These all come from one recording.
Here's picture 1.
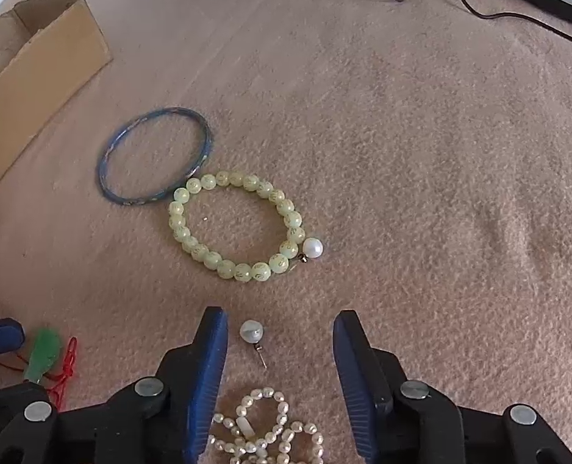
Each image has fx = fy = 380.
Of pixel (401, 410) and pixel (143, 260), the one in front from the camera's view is pixel (401, 410).
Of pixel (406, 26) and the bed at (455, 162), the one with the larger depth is pixel (406, 26).
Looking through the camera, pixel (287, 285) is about fifteen centimetres away.
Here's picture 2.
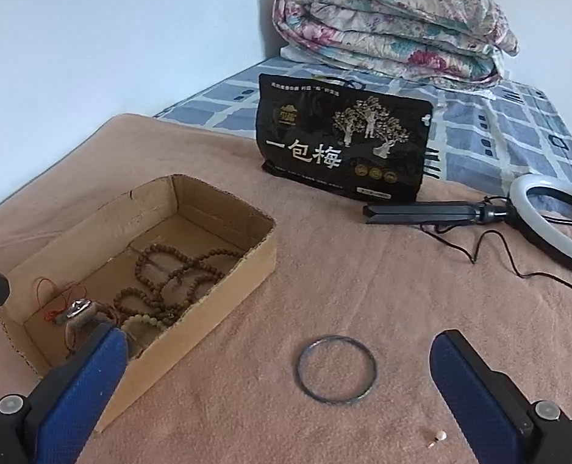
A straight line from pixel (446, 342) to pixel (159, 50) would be eighty-two centimetres long.
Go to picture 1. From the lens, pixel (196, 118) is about twenty-one centimetres away.
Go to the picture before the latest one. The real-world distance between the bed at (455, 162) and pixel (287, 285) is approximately ten centimetres.
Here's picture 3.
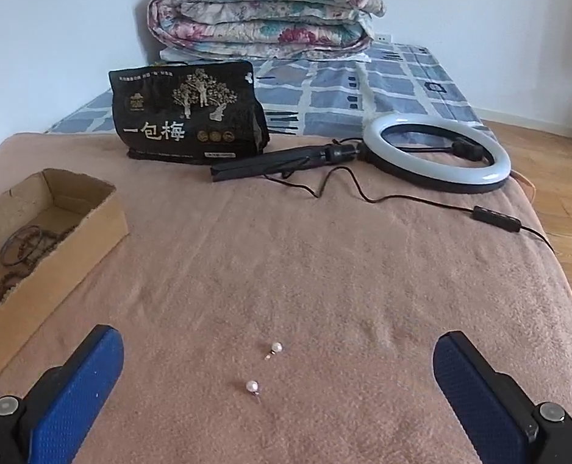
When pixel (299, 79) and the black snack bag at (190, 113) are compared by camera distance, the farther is pixel (299, 79).
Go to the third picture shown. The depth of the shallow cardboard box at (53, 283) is thirty-one centimetres.
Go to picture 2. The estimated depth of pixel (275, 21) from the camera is one hundred two centimetres.
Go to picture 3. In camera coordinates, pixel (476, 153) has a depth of fifty-five centimetres.
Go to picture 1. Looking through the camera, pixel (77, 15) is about twenty-one centimetres away.
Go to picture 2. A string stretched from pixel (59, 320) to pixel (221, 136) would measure forty-two centimetres.
